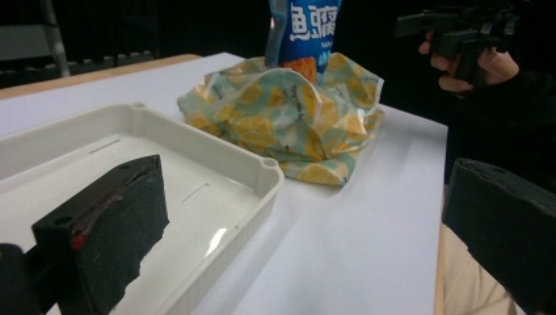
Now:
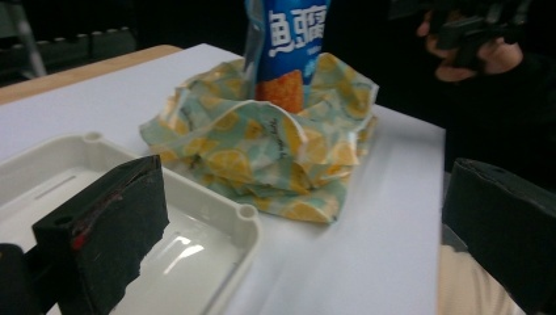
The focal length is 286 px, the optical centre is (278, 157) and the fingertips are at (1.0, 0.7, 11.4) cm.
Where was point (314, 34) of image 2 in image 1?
[326, 31]
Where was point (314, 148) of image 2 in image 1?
[327, 112]
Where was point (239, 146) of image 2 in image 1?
[263, 112]
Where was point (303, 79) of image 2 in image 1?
[317, 67]
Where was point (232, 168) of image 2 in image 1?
[257, 129]
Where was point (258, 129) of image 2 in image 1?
[280, 97]
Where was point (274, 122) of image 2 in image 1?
[294, 87]
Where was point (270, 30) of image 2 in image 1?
[291, 18]
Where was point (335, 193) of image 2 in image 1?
[345, 161]
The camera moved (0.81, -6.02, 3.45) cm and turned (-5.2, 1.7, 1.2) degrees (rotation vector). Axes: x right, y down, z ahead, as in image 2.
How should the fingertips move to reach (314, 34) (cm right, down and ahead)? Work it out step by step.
Match in image 1: (326, 31)
Lens distortion: small
Without the rotation = (326, 31) rotated by (5.2, -1.7, -1.2) degrees = (316, -2)
Shift in y = -2 − 34 = -36 px
Pixels from centre = -2 − 157 = -159 px
Depth = (focal length × move down − pixels from centre × move ahead) ÷ shift = (286 × (-6.02) − (-159) × 3.45) ÷ (-36) = (-1721.72 − (-548.55)) ÷ (-36) = -1173.17 ÷ (-36) = 32.6 cm
Right of the camera = (x − centre x) × depth ÷ focal length = (314 − 278) × 32.6 ÷ 286 = 4.1 cm
Down from the camera = (y − centre y) × depth ÷ focal length = (34 − 157) × 32.6 ÷ 286 = -14.0 cm
From the fingertips = (right, down, depth) − fingertips = (4.1, -14.0, 32.6) − (1.0, 0.7, 11.4) = (3.1, -14.7, 21.2) cm
Would closing now pinch that exact spot? no
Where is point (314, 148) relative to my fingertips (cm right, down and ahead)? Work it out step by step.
Match in image 1: (327, 112)
Lens distortion: small
Without the rotation = (327, 112) rotated by (5.2, -1.7, -1.2) degrees = (318, 84)
Shift in y = 84 − 148 = -64 px
Pixels from centre = 84 − 157 = -73 px
Depth = (focal length × move down − pixels from centre × move ahead) ÷ shift = (286 × (-6.02) − (-73) × 3.45) ÷ (-64) = (-1721.72 − (-251.85)) ÷ (-64) = -1469.87 ÷ (-64) = 23.0 cm
Right of the camera = (x − centre x) × depth ÷ focal length = (314 − 278) × 23.0 ÷ 286 = 2.9 cm
Down from the camera = (y − centre y) × depth ÷ focal length = (148 − 157) × 23.0 ÷ 286 = -0.7 cm
From the fingertips = (right, down, depth) − fingertips = (2.9, -0.7, 23.0) − (1.0, 0.7, 11.4) = (1.9, -1.4, 11.6) cm
Would closing now pinch that exact spot? no
